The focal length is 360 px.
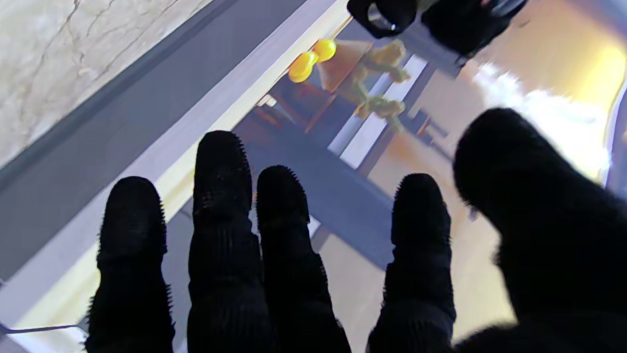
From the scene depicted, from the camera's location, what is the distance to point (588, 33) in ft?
2.356

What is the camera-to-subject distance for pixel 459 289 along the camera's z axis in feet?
1.460

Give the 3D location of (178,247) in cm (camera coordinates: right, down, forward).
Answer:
(-13.7, 7.1, 36.2)

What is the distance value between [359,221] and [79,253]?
29.3 cm

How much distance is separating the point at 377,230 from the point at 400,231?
0.997ft

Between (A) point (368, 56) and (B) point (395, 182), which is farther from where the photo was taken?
(A) point (368, 56)

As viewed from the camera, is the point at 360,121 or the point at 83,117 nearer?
the point at 83,117

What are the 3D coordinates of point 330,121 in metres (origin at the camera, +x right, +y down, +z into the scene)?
(0.021, -0.071, 0.465)

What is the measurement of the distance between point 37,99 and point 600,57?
89.9 centimetres

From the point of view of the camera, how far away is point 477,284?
0.455 m

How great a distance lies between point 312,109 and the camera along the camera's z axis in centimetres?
46.3

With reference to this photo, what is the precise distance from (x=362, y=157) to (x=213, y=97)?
0.647 feet

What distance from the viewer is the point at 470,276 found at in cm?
45.6

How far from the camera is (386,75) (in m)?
0.520

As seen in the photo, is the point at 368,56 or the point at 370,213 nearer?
the point at 370,213

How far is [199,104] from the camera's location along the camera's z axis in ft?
1.378

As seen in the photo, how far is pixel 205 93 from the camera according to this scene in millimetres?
428

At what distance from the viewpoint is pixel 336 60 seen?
0.502 m

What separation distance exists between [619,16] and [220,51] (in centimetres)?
84.8

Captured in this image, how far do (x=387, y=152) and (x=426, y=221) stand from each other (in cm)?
34.8

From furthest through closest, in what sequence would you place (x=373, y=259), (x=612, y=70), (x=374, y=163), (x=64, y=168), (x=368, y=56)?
(x=612, y=70), (x=368, y=56), (x=374, y=163), (x=373, y=259), (x=64, y=168)

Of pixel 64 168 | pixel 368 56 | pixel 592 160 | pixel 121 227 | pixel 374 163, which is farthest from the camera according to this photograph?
pixel 592 160

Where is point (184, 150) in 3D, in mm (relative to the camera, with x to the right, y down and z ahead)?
(-143, -28, 396)
